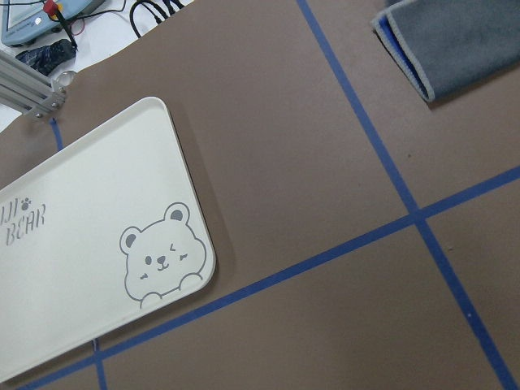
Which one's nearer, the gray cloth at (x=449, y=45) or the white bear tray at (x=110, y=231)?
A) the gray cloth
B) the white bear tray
A) the gray cloth

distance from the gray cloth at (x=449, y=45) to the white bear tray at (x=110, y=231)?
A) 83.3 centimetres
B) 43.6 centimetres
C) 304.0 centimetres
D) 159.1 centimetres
B) 43.6 centimetres

